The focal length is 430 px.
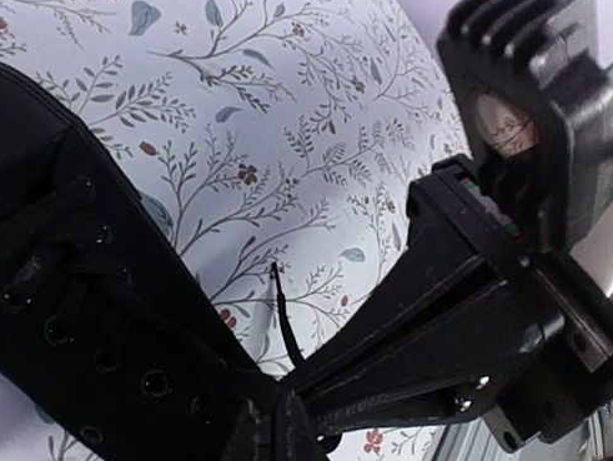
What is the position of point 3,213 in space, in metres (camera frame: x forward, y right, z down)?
(0.103, -0.089, -0.004)

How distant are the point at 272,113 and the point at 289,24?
10.4 centimetres

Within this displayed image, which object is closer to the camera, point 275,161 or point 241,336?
point 241,336

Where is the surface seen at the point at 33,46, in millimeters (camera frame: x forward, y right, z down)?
(162, -131, -87)

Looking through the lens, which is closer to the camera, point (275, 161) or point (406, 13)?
point (275, 161)

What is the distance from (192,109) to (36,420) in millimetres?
176

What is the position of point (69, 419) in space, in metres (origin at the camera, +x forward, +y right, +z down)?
(0.107, -0.070, 0.059)

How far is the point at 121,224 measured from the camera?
5.56 inches

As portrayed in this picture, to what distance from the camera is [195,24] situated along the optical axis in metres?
0.245

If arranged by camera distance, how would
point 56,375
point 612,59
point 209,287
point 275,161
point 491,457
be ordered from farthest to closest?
point 612,59 > point 491,457 > point 275,161 > point 209,287 > point 56,375

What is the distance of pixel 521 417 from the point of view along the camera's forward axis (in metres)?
0.125

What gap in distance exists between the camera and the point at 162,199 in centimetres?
19.6

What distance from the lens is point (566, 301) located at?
108 millimetres

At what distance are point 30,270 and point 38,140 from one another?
1.73 inches

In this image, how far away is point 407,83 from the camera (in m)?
0.455

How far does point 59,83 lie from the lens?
0.170m

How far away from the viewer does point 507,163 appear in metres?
0.081

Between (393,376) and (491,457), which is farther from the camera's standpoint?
(491,457)

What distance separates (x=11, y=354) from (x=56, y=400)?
0.019 metres

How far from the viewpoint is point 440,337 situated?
0.354 feet

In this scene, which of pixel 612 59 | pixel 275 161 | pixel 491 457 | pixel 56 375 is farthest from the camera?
pixel 612 59

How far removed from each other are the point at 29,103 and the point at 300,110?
0.661ft
